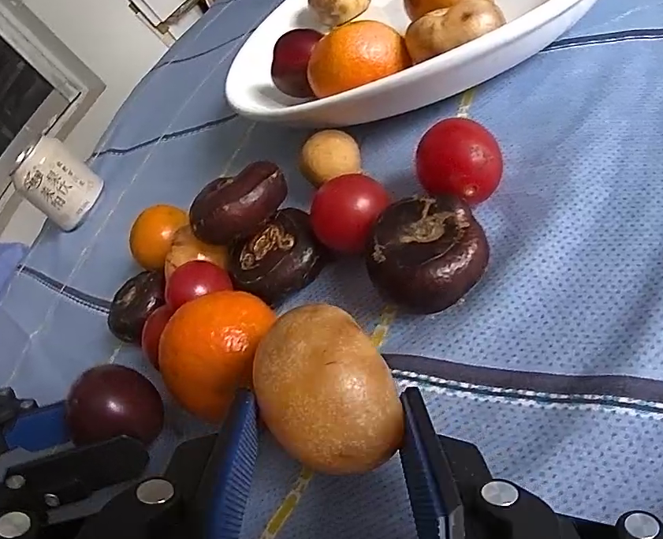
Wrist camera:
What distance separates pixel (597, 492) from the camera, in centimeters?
approx. 9.4 centimeters

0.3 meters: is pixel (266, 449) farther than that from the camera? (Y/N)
N

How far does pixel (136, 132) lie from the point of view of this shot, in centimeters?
approx. 49.9 centimeters

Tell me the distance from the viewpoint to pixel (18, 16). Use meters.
approx. 1.134 meters

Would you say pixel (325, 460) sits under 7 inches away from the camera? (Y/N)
Y

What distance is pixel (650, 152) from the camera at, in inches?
approx. 5.4 inches

